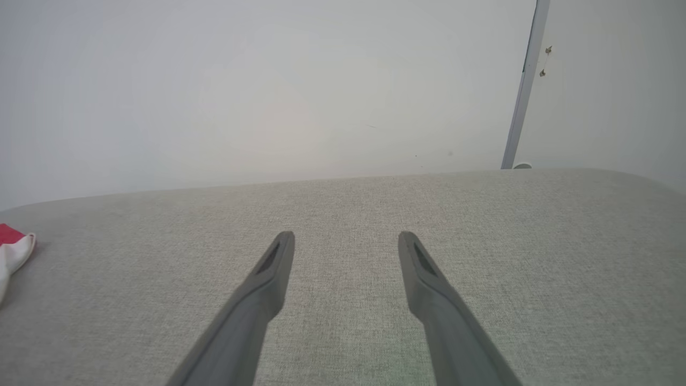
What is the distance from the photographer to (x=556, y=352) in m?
0.14

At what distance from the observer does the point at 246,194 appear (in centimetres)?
32.7

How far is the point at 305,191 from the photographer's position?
31.7 centimetres

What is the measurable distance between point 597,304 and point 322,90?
41.8 cm

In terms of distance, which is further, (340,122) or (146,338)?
(340,122)

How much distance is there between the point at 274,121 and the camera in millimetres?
471

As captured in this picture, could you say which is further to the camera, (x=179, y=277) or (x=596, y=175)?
(x=596, y=175)

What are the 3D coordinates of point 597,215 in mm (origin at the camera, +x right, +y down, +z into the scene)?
(231, 20, 233)

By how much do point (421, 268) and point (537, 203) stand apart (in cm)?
23.6

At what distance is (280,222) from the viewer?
26.2 cm

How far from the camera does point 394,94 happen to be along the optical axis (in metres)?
0.44

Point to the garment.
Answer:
(11,247)

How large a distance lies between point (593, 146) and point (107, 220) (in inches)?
32.10

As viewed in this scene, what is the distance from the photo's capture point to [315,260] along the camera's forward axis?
0.690ft

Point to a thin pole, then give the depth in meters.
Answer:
[523,108], 0.480 meters

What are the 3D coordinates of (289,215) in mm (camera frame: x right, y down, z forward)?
(-53, 22, 272)

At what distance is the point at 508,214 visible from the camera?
243 millimetres

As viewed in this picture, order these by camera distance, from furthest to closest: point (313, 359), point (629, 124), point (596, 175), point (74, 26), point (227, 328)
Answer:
point (629, 124) > point (74, 26) > point (596, 175) > point (313, 359) > point (227, 328)

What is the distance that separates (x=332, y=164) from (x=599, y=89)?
0.50m
